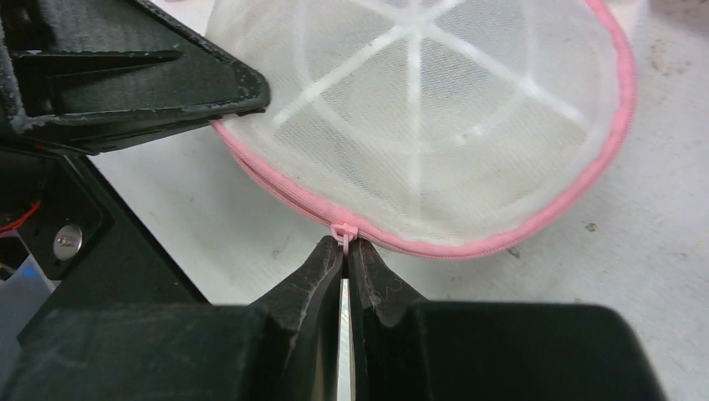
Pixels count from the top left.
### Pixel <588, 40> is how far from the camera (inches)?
5.9in

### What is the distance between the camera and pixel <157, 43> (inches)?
5.3in

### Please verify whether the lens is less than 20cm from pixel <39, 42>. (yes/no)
yes

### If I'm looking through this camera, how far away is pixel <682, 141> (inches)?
7.9in

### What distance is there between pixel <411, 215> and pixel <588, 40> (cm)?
10.6cm

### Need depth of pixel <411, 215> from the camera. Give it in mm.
138mm

